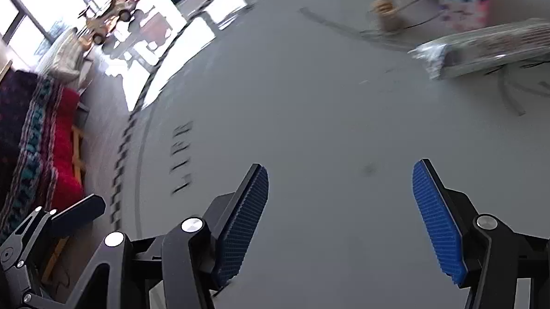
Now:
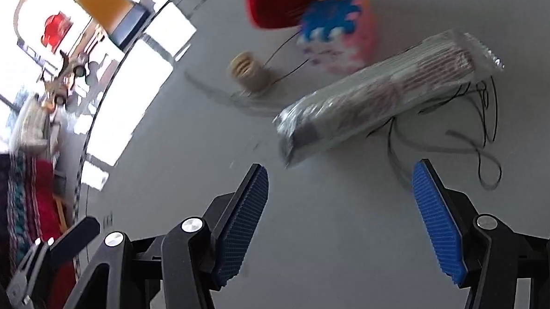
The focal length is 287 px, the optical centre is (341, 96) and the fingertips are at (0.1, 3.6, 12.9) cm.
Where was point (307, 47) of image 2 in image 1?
[446, 4]
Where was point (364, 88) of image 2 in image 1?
[495, 36]
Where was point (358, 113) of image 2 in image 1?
[490, 50]
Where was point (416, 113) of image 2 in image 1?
[519, 67]
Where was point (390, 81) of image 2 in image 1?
[511, 35]
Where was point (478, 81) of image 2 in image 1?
out of view
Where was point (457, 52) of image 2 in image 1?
out of view
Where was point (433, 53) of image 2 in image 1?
[537, 25]
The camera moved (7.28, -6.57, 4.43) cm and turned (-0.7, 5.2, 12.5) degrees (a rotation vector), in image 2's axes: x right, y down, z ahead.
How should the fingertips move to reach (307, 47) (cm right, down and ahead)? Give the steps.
In image 1: (446, 4)
Lens distortion: too large to triangulate
Depth ≈ 18.6 cm
Right of the camera = (x - centre x) · depth / focal length = (307 - 341) · 18.6 / 287 = -2.2 cm
Down from the camera = (y - centre y) · depth / focal length = (47 - 96) · 18.6 / 287 = -3.2 cm
From the fingertips = (right, down, depth) - fingertips = (-2.2, -3.2, 18.6) - (0.1, 3.6, 12.9) = (-2.3, -6.8, 5.7) cm
If I closed now, would that point be between the fingertips? no
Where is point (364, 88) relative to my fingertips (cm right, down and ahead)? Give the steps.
In image 1: (495, 36)
Lens distortion: too large to triangulate
Depth ≈ 15.3 cm
Right of the camera = (x - centre x) · depth / focal length = (364 - 341) · 15.3 / 287 = 1.2 cm
Down from the camera = (y - centre y) · depth / focal length = (88 - 96) · 15.3 / 287 = -0.4 cm
From the fingertips = (right, down, depth) - fingertips = (1.2, -0.4, 15.3) - (0.1, 3.6, 12.9) = (1.1, -4.0, 2.4) cm
If I closed now, would that point be between the fingertips? no
